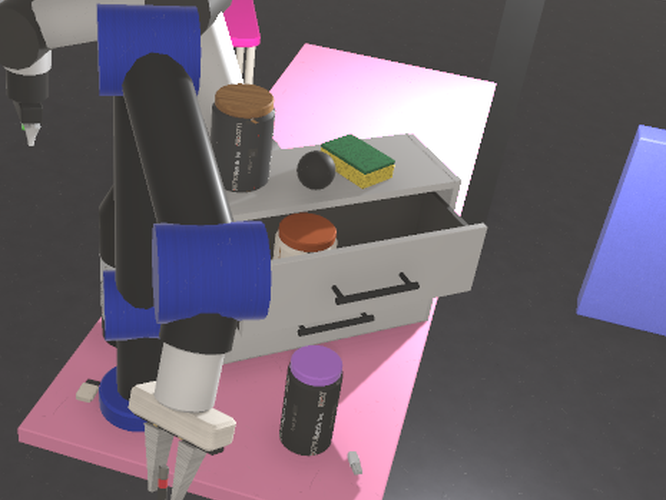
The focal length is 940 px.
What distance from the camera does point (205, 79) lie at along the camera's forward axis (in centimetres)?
153.8

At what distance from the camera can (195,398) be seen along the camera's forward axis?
0.884 metres

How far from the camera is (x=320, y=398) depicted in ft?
4.119

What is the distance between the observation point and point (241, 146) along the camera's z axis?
1.304 metres

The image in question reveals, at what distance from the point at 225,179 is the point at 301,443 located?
1.266ft

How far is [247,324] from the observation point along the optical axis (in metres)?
1.283

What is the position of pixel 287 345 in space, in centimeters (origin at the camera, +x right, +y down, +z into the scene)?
(-7.2, 15.1, 148.1)

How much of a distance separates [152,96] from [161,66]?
0.036 m

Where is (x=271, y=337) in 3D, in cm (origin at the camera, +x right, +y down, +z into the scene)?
(-9.5, 13.5, 145.4)

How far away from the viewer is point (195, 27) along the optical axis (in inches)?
37.79

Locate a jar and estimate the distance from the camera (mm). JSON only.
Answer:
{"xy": [242, 135], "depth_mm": 1294}

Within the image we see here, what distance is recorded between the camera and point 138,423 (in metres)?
1.304

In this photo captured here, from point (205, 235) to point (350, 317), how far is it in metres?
0.678

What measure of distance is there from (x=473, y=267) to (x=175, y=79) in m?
0.637

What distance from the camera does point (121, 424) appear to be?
131.1cm

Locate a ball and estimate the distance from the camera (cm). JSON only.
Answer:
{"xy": [315, 169], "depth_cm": 134.6}
